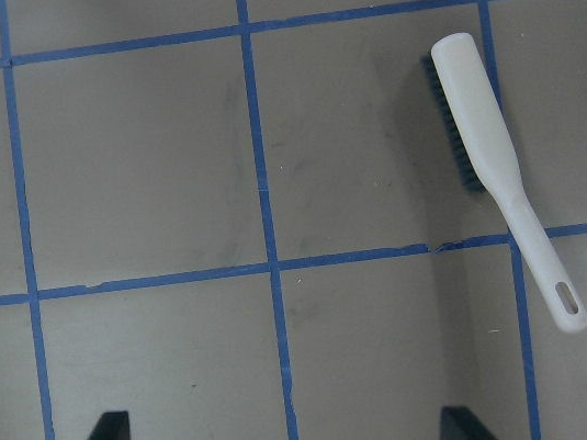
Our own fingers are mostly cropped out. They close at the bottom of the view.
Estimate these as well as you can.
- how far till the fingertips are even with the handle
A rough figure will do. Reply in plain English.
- The handle: 26 cm.
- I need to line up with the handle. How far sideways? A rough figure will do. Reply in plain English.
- Maybe 24 cm right.
